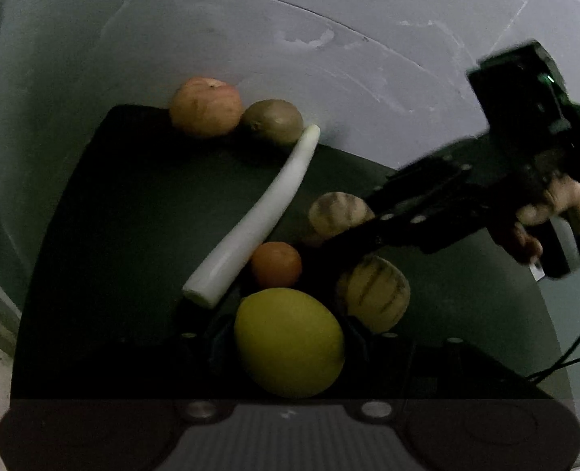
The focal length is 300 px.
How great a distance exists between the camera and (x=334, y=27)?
0.239m

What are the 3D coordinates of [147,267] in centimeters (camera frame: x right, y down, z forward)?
(-9.1, 2.0, 17.7)

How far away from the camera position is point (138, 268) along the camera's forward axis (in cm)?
17.4

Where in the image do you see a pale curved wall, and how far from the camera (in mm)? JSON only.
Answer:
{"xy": [327, 31], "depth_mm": 242}

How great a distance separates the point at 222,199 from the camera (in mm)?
232

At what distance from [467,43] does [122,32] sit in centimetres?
36.6

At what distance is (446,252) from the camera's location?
0.316 metres

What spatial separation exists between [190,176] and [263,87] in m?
0.133

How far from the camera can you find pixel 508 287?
0.346m

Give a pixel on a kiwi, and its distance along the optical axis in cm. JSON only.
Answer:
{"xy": [273, 120], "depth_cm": 26.8}

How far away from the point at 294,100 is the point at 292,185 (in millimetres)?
130

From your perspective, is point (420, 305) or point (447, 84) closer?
point (420, 305)

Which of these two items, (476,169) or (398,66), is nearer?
(476,169)

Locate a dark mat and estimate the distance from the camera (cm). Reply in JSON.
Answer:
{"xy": [133, 212], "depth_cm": 19.4}

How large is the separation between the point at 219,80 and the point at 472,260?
0.356 metres

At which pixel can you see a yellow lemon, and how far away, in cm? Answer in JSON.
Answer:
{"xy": [289, 341], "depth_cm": 11.6}

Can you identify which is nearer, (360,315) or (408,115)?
(360,315)

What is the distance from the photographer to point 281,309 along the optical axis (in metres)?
0.124

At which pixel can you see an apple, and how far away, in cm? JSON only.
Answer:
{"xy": [206, 106], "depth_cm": 23.3}

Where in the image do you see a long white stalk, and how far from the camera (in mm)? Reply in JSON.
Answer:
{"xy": [258, 220], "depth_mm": 202}

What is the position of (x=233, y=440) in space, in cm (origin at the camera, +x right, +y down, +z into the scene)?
(-1.2, 4.1, 4.9)

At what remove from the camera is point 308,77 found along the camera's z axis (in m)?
0.286

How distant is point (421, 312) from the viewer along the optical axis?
248 mm
